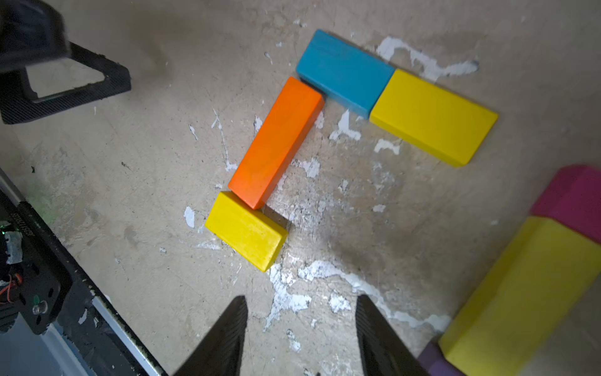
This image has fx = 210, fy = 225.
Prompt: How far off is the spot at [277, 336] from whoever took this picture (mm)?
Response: 164 millimetres.

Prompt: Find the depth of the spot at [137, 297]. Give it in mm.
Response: 206 millimetres.

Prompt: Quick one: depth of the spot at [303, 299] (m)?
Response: 0.158 metres.

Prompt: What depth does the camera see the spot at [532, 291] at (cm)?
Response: 10.9 centimetres.

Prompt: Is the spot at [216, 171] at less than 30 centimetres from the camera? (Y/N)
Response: Y.

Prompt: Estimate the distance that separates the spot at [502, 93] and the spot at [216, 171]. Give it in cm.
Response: 20.5 centimetres.

